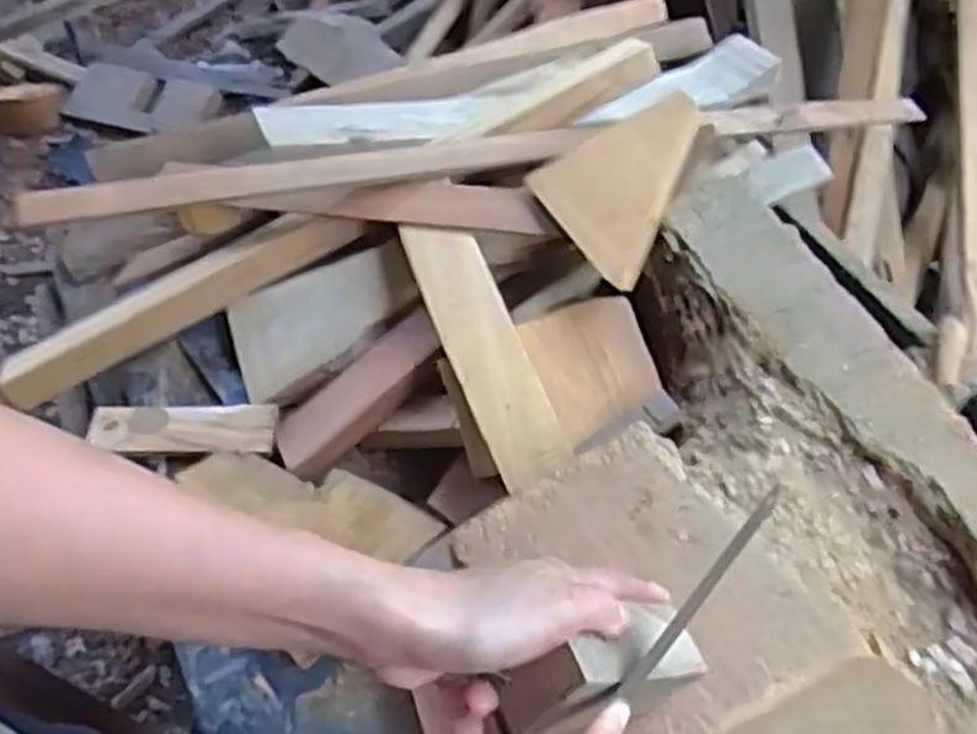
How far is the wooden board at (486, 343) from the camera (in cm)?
66.6
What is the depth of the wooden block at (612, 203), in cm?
68.8
